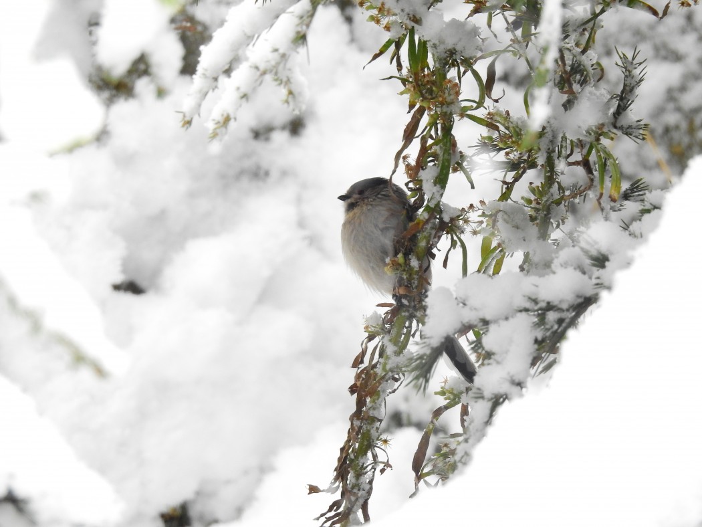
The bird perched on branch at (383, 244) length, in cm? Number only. 10.2
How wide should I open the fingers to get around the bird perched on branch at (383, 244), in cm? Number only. 3.4
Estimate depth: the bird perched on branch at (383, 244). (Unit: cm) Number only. 37.6
